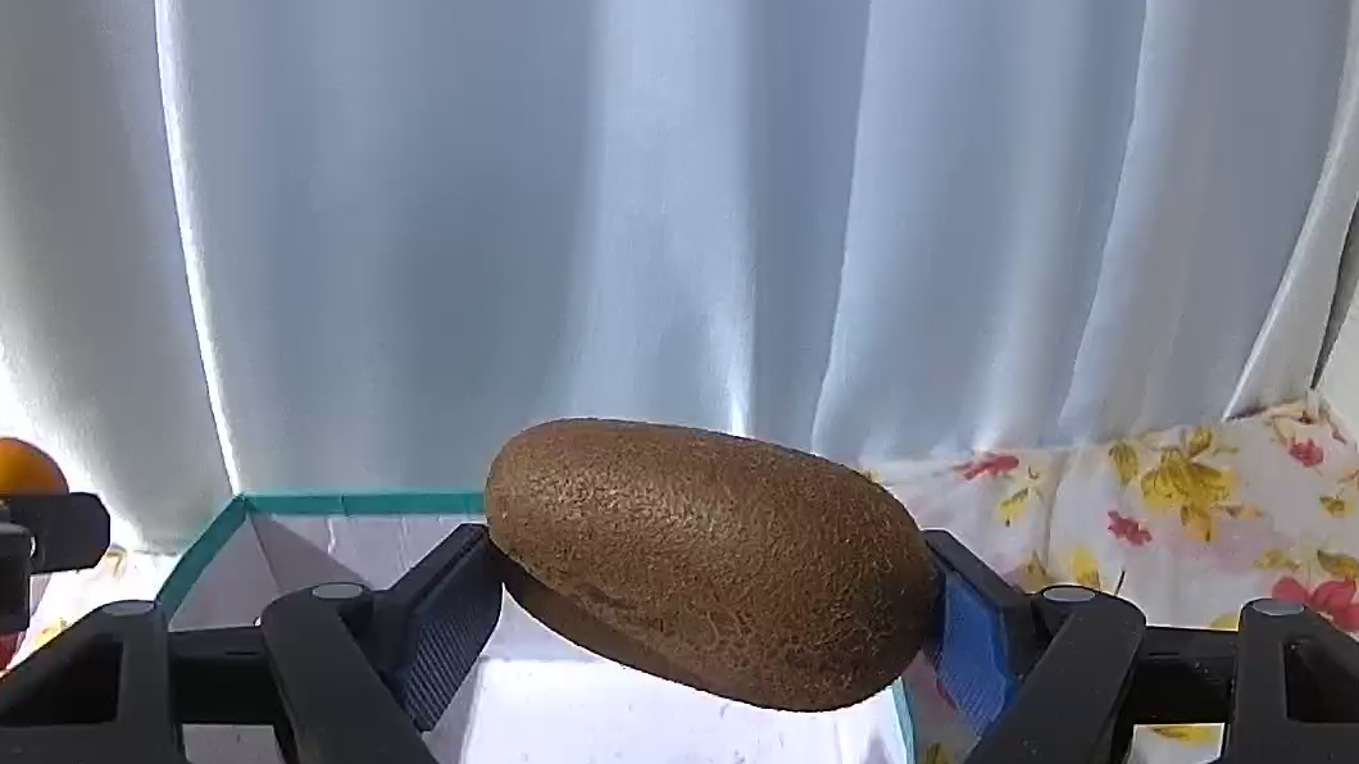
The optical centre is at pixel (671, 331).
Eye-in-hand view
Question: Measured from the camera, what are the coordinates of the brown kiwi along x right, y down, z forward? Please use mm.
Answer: (2, 29, 115)

